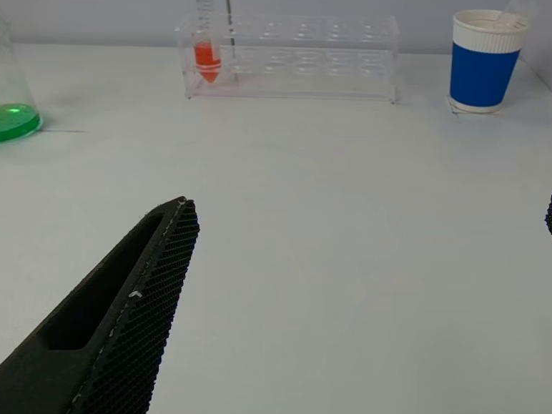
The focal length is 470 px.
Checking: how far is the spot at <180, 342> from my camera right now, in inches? 10.6in.
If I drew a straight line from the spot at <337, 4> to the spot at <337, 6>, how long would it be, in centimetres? My estimate is 0.3cm.
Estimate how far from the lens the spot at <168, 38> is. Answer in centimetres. I'd say 70.9cm.
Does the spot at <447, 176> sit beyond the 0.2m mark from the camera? Yes.
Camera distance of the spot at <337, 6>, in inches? Its depth is about 25.5in.
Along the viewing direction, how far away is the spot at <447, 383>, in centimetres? Close to 23.2cm.
